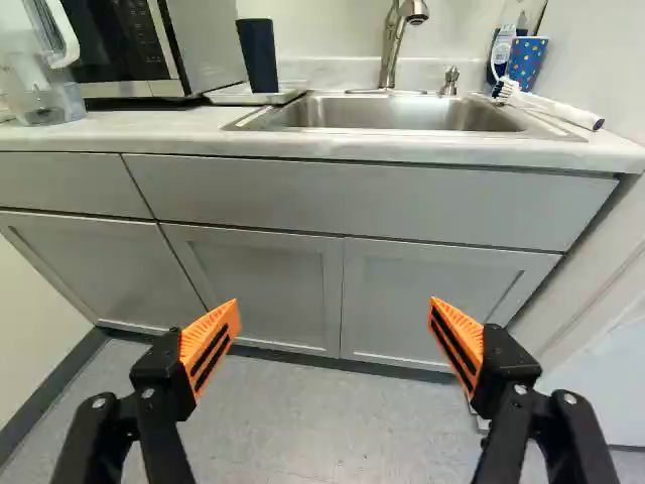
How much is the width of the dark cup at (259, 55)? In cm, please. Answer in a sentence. To grasp the dark cup at (259, 55), the gripper must open about 7.9 centimetres.
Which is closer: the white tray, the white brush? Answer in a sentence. From the camera's viewpoint, the closer of the white tray and the white brush is the white brush.
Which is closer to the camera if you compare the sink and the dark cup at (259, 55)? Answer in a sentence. Out of the sink and the dark cup at (259, 55), closest to the camera is the dark cup.
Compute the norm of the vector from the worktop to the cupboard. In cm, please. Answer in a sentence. The real-world distance between the worktop and the cupboard is approximately 43.1 centimetres.
